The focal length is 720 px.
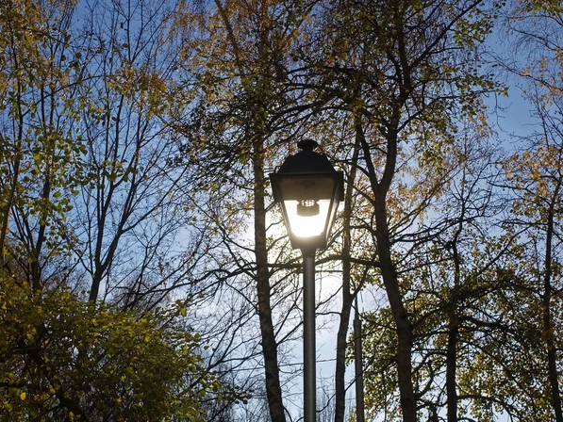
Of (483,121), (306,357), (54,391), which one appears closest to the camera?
(306,357)

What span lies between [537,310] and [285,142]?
663 cm

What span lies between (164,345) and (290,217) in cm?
560

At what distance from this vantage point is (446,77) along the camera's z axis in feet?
33.2

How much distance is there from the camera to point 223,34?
13726 mm

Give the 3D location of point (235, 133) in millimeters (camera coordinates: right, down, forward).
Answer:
(-638, -1074, 9906)

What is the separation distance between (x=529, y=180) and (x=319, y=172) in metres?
11.3

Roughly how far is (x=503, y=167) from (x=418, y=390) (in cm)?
537

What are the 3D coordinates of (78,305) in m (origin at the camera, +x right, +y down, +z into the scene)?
(-2.65, 1.24, 9.37)

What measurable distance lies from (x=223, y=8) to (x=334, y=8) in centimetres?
445

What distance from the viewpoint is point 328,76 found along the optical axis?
10079 mm

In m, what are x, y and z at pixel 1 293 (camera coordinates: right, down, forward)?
(-3.46, 1.02, 8.86)

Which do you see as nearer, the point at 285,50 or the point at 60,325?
the point at 60,325

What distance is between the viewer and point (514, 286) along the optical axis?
36.9 feet

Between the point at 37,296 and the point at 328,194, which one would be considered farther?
the point at 37,296

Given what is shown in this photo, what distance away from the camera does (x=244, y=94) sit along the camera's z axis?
33.2 feet

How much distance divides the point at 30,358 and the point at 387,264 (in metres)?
4.99

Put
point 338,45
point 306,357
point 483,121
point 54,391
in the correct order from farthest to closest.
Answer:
point 483,121 → point 338,45 → point 54,391 → point 306,357

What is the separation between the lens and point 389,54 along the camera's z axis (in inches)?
393

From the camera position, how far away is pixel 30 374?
9.00 metres

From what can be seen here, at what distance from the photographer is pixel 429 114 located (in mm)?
10025

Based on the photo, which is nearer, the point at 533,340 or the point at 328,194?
the point at 328,194

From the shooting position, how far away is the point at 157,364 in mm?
9436
